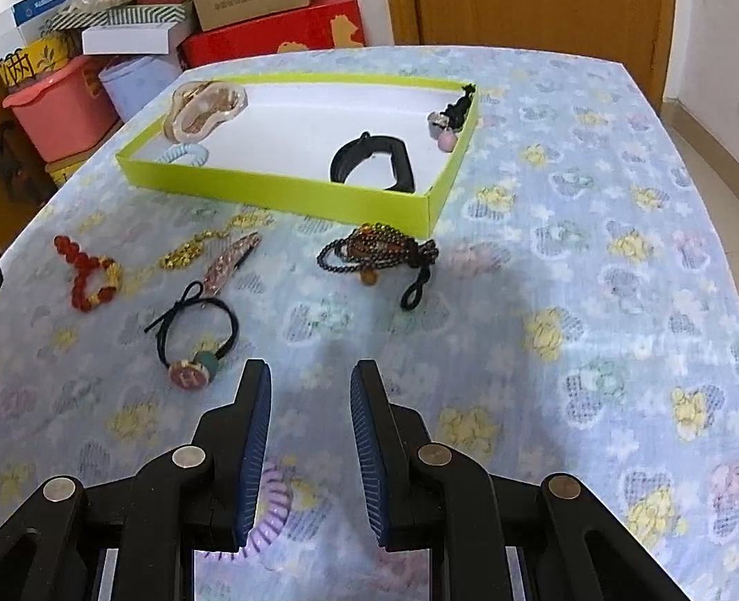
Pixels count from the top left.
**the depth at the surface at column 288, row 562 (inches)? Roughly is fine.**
Its depth is about 6 in.

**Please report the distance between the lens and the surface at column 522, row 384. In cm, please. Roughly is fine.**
Maybe 19 cm.

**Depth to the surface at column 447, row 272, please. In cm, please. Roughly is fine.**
It's about 23 cm away.

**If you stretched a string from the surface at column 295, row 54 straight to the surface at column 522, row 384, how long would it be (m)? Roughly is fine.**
My estimate is 0.48 m.

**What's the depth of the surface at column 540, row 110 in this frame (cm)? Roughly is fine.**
It's roughly 33 cm from the lens.

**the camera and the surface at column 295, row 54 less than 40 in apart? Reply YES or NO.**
YES

